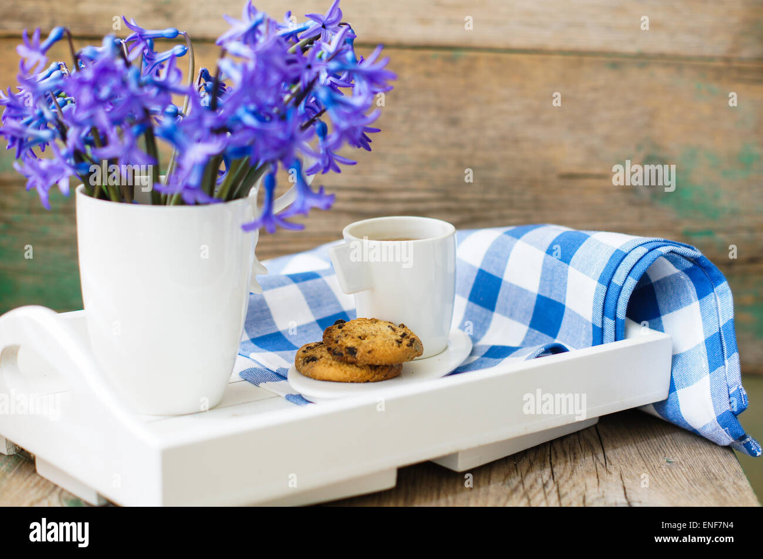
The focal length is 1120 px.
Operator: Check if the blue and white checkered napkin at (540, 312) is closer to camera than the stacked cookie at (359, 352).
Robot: No
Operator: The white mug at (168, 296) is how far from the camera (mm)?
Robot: 555mm
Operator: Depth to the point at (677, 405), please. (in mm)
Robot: 672mm
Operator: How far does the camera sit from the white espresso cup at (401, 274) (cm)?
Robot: 65.4cm
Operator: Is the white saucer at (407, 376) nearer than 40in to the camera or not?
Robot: Yes
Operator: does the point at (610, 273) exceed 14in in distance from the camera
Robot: Yes
